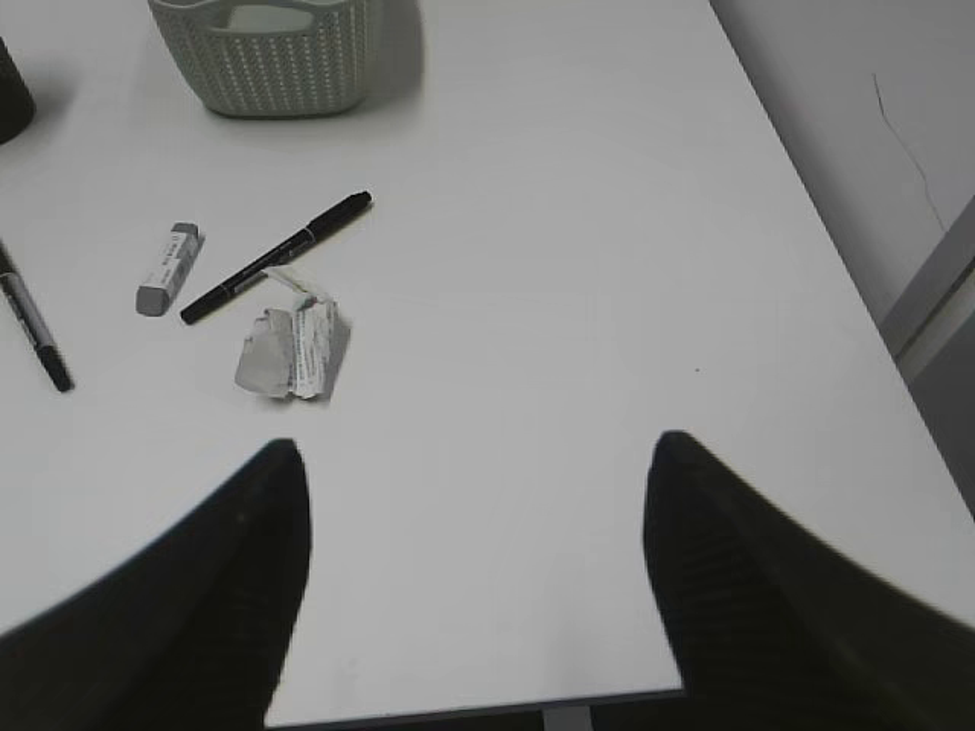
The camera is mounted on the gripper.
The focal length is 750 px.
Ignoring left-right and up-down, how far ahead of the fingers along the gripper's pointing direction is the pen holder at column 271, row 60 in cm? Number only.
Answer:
41.5
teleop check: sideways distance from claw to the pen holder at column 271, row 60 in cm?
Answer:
left by 12.7
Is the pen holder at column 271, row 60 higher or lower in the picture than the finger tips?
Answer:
higher
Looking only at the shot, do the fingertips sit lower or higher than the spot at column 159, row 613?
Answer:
higher
